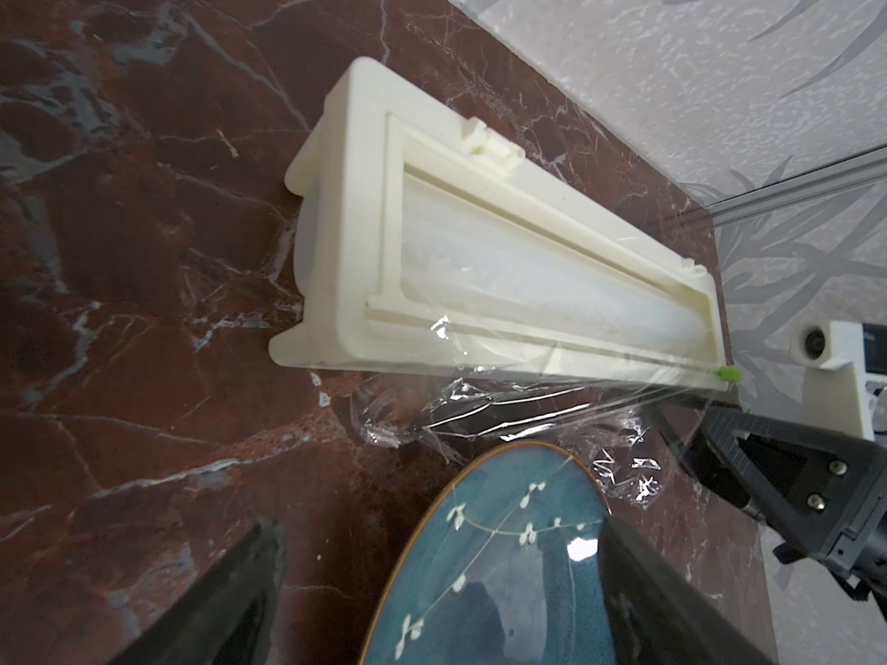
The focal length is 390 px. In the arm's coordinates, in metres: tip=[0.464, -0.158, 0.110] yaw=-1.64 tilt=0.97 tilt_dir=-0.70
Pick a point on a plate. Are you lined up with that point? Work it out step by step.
Plate: at (494, 594)
Where the gripper would land if lowered vertically: (297, 490)
Error right in the image ≈ 0.111 m
Error up in the image ≈ -0.059 m
Image right, in the arm's axes = (cos(yaw), sin(yaw)) = (cos(-1.64), sin(-1.64)) = (-0.069, -0.998)
Image up, in the arm's axes = (-sin(yaw), cos(yaw)) = (0.998, -0.069)
Move = error right × image right + error up × image up = 0.111 × (-0.069, -0.998) + (-0.059) × (0.998, -0.069) = (-0.067, -0.107) m
Goal = tip + move = (0.464, -0.158) + (-0.067, -0.107) = (0.397, -0.265) m
Length of the move = √((-0.067)² + (-0.107)²) = 0.126 m
Lined up (within 0.02 m)? 0.126 ≥ 0.02, so no
